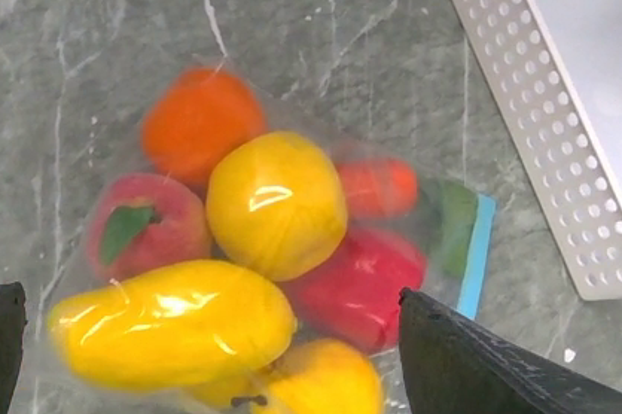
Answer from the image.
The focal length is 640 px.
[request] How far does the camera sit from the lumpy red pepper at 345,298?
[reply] 14.2 inches.
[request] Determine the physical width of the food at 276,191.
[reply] 2.8 inches.
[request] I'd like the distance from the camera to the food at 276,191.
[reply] 12.8 inches.
